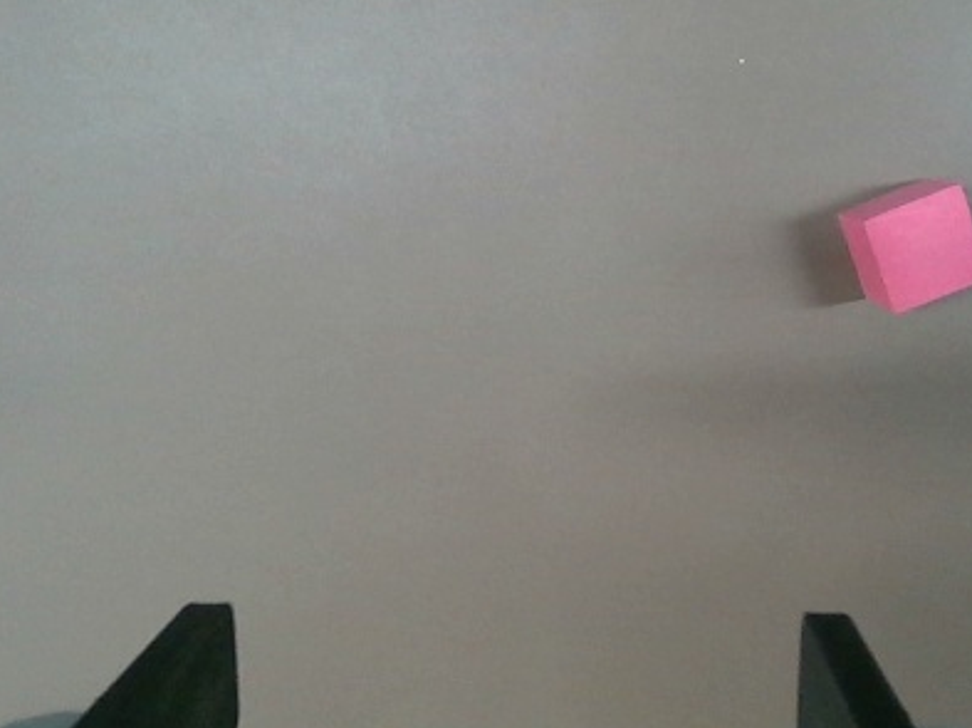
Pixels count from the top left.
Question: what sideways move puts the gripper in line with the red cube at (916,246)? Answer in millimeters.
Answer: Right: 204 mm

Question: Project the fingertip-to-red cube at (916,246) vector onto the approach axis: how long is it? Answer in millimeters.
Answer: 396 mm

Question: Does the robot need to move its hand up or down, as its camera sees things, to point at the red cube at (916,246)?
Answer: Up

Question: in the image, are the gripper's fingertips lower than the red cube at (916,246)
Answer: Yes

